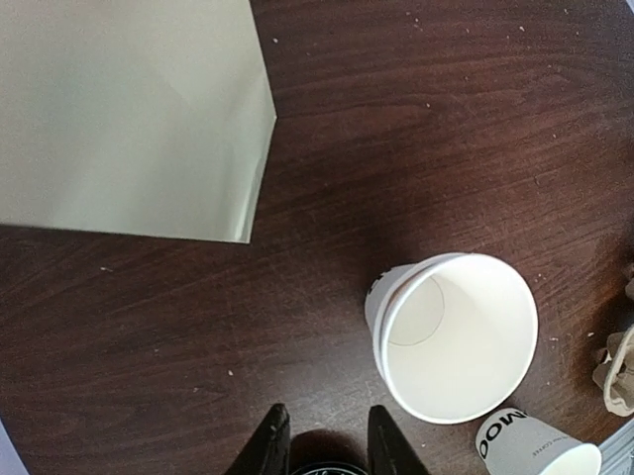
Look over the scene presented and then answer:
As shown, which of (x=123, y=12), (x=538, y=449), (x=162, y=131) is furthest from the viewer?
(x=538, y=449)

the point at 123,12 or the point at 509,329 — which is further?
the point at 509,329

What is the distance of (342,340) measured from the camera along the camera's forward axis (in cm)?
27.2

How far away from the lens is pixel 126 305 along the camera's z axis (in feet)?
0.86

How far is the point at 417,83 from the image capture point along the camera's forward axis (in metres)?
0.28

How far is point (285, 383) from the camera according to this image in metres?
0.27

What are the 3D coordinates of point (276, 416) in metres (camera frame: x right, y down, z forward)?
(-0.014, 0.047, 0.084)

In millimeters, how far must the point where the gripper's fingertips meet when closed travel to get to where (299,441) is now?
218

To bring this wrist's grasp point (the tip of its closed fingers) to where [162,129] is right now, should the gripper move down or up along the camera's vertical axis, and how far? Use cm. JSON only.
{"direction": "up", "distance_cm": 8.9}

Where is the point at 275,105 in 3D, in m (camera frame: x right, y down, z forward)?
(-0.043, -0.124, 0.271)

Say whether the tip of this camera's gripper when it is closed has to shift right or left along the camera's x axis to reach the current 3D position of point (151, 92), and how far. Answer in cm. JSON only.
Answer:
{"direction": "left", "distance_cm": 5.0}

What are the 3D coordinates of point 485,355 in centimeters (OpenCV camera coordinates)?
(9.8, 6.6, 18.0)

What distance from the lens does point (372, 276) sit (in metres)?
0.27

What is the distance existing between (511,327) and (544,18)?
390mm

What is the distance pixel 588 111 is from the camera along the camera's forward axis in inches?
11.31

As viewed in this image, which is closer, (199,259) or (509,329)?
(509,329)

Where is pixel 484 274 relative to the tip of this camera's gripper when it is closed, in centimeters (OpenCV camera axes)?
(8.7, -3.8, 7.6)

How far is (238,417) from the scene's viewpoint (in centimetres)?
26.8

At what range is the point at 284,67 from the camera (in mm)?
271

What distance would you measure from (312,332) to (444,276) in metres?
0.12

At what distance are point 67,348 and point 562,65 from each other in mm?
630

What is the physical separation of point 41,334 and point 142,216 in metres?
0.32

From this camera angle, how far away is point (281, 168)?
0.889 ft

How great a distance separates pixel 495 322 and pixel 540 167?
0.20 metres

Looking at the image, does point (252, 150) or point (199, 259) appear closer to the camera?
point (252, 150)

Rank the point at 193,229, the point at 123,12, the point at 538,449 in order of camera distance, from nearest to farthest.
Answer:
the point at 123,12, the point at 193,229, the point at 538,449

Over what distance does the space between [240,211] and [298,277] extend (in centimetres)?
8.1
